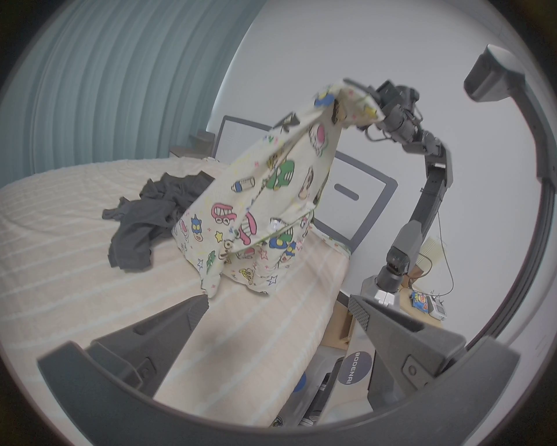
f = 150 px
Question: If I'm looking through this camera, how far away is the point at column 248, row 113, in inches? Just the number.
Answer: 42.1

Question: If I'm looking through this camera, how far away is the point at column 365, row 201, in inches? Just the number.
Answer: 29.8

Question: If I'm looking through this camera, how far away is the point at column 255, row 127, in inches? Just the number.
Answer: 40.9

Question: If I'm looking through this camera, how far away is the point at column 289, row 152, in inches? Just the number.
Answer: 7.9

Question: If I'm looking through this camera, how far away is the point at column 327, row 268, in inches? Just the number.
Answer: 23.3

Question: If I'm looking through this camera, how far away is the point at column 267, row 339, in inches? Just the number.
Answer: 11.2

